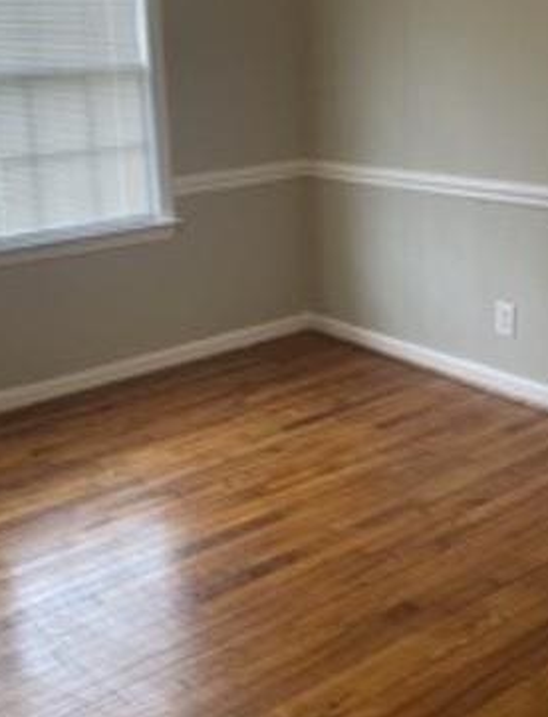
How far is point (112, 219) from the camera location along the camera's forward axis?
3981 mm

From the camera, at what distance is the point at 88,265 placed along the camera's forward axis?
395 cm

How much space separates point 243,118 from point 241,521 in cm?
202

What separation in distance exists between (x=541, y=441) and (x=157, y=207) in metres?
1.87

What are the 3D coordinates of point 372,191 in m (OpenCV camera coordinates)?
(0.45, -0.76, 4.24)

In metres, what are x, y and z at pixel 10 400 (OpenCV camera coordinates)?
(-1.09, 0.17, 3.90)

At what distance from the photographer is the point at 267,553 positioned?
9.27 ft

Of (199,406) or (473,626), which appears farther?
(199,406)

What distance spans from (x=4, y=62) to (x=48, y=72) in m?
0.18

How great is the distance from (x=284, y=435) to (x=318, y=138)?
5.16ft

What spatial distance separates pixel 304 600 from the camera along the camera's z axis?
259cm

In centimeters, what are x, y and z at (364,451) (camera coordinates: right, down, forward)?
(33, 33, 346)

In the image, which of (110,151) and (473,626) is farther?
(110,151)

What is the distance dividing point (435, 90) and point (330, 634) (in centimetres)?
229

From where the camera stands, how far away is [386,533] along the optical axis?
9.54ft

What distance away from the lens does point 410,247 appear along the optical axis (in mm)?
4143

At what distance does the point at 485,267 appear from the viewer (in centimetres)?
383

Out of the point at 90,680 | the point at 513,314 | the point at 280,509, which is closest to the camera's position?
the point at 90,680

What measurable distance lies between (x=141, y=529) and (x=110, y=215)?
1531 millimetres

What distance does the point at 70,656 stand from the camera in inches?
94.6

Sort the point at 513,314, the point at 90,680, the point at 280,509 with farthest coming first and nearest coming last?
1. the point at 513,314
2. the point at 280,509
3. the point at 90,680

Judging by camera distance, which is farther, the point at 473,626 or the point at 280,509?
the point at 280,509

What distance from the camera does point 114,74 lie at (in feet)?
12.5
